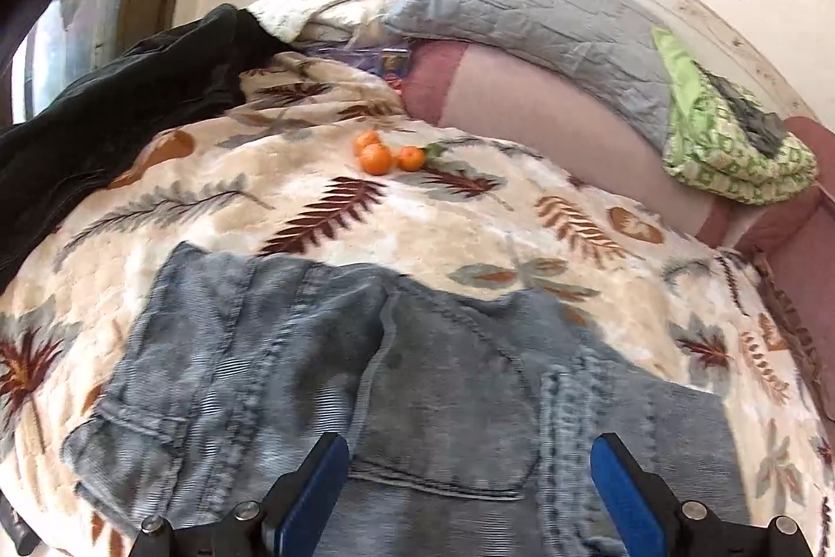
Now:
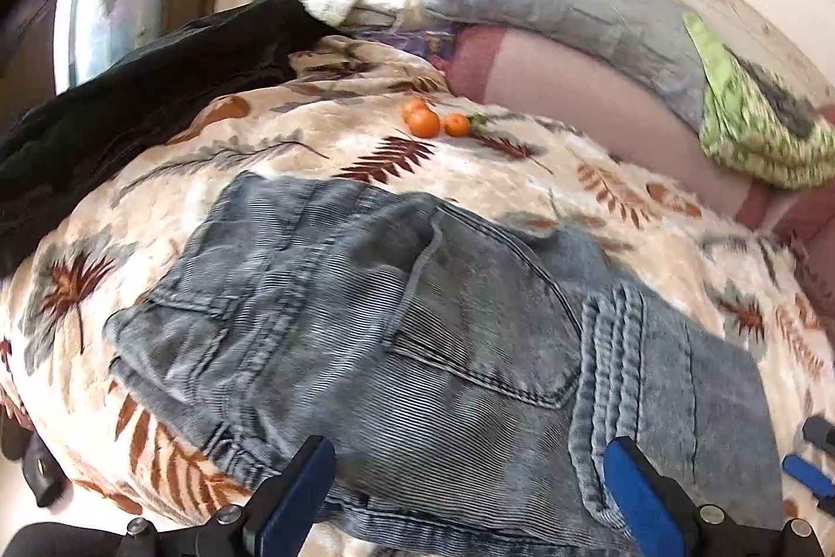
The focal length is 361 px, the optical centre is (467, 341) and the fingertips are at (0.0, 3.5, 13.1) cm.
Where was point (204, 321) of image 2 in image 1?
[156, 449]
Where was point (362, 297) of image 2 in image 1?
[313, 419]
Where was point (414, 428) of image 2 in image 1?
[380, 554]
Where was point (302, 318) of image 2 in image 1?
[254, 446]
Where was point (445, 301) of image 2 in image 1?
[400, 409]
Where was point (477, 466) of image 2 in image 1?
out of view
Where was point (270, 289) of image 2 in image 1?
[218, 410]
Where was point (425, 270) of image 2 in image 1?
[376, 380]
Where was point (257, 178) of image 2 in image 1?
[194, 253]
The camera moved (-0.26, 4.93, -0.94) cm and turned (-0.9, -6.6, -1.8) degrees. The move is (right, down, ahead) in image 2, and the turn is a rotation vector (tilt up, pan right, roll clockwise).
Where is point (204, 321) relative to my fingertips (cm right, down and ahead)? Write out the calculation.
In image 1: (156, 449)
Lens distortion: too large to triangulate
Estimated depth ≈ 13.3 cm
Right of the camera ≈ -12.1 cm
Down from the camera ≈ -0.9 cm
From the fingertips = (right, down, depth) - fingertips = (-12.1, -0.9, 13.3) - (0.0, 3.5, 13.1) = (-12.1, -4.4, 0.2) cm
Between the fingers? no
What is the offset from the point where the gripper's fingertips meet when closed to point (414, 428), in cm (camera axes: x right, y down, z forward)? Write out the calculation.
In image 1: (380, 554)
Lens distortion: too large to triangulate
Estimated depth ≈ 13.9 cm
Right of the camera = (x - centre x) · depth / focal length = (414 - 467) · 13.9 / 361 = -2.0 cm
Down from the camera = (y - centre y) · depth / focal length = (428 - 341) · 13.9 / 361 = 3.3 cm
From the fingertips = (right, down, depth) - fingertips = (-2.0, 3.3, 13.9) - (0.0, 3.5, 13.1) = (-2.0, -0.2, 0.8) cm
Between the fingers? maybe
